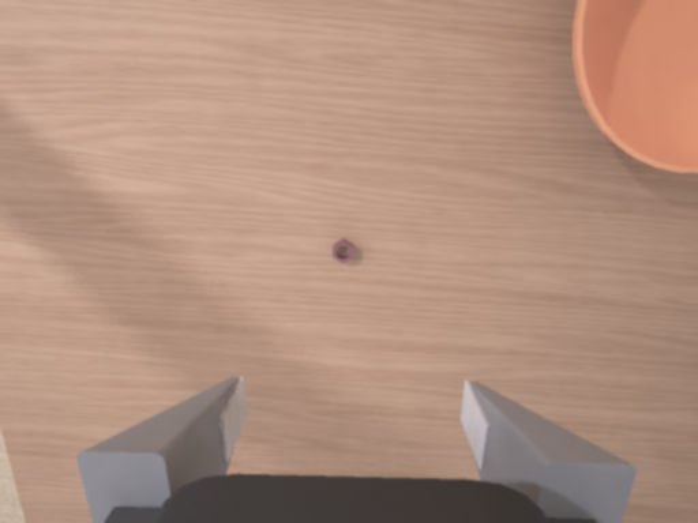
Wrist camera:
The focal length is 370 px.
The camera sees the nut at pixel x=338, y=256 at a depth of 29.3 centimetres.
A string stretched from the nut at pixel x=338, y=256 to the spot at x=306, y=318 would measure 6.4 centimetres.
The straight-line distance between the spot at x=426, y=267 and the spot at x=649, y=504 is 35.4 centimetres.
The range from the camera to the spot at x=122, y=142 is 27.4 centimetres.
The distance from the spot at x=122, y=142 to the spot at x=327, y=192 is 15.6 centimetres.
